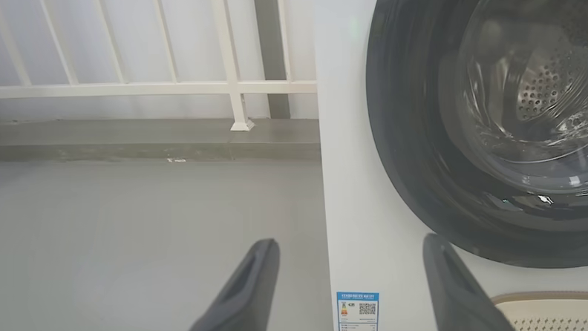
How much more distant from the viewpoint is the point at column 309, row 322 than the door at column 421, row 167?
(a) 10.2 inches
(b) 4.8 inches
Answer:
(a) 10.2 inches
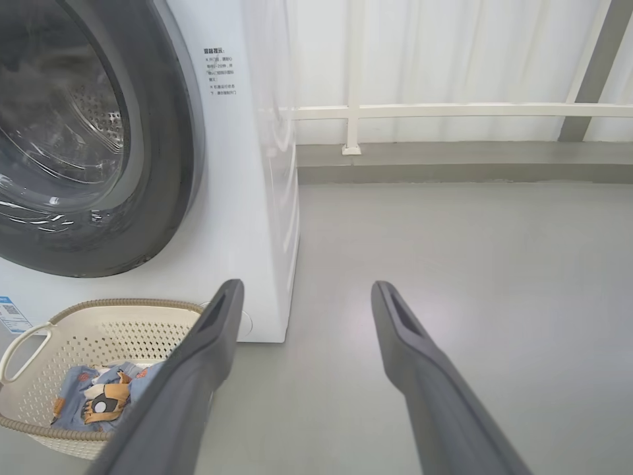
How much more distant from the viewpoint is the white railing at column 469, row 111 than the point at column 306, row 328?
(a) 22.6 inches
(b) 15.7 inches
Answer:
(a) 22.6 inches
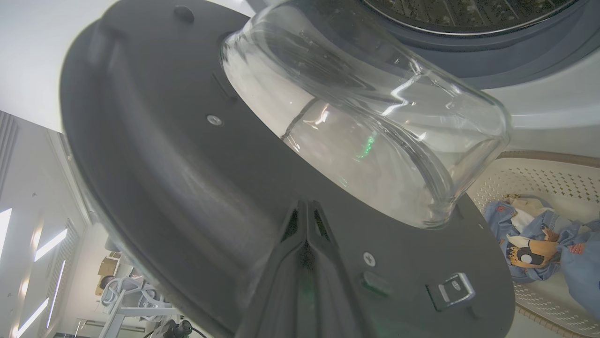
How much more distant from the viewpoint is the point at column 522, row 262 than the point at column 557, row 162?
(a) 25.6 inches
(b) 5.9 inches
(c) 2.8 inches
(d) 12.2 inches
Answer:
(c) 2.8 inches
